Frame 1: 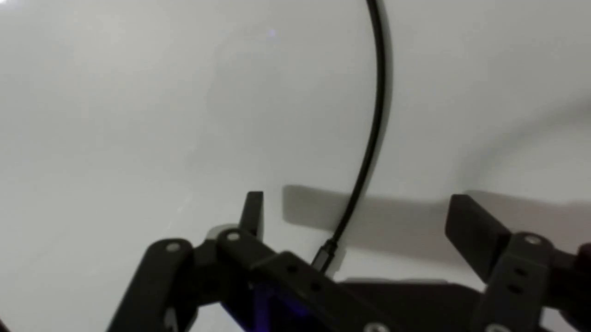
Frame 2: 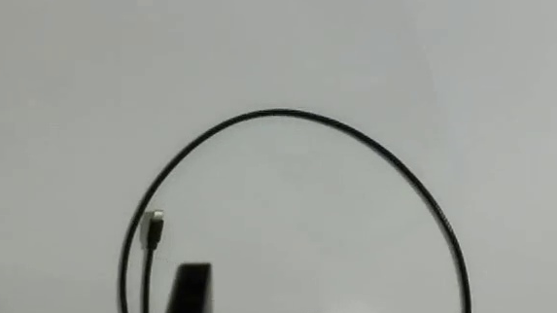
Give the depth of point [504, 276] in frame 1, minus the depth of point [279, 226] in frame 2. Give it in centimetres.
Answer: -35.4 cm
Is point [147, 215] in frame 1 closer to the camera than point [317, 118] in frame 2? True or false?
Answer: True
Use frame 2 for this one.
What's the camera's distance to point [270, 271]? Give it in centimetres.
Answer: 44.5 cm
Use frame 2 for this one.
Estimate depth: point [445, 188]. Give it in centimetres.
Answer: 43.3 cm
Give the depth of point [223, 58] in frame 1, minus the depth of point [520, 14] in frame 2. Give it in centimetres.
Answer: -27.8 cm
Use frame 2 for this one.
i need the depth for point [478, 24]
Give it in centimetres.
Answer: 42.8 cm
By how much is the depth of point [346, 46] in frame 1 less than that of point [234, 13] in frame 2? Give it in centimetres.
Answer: 29.4 cm
